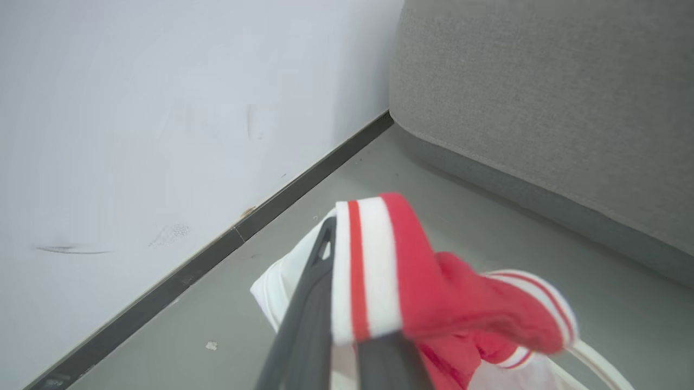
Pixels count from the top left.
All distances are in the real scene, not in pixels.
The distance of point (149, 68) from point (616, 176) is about 19.0 inches.
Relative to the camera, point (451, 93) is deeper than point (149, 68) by 3.0 inches.
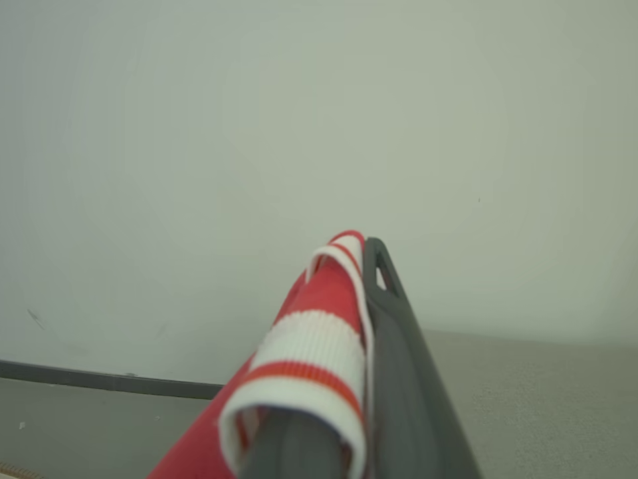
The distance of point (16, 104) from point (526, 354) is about 35.6 inches.
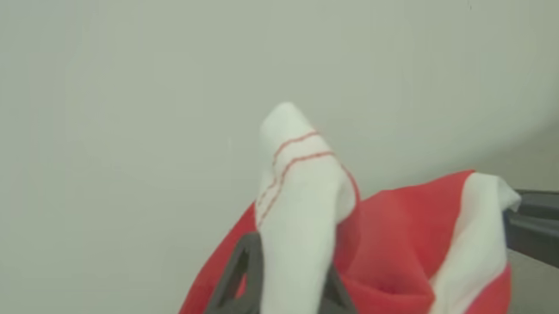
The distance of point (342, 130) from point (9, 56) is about 17.7 inches.
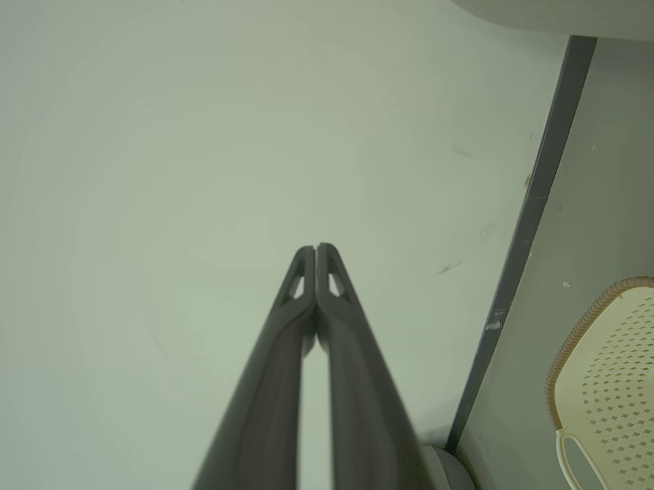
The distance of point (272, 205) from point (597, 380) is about 20.8 inches.
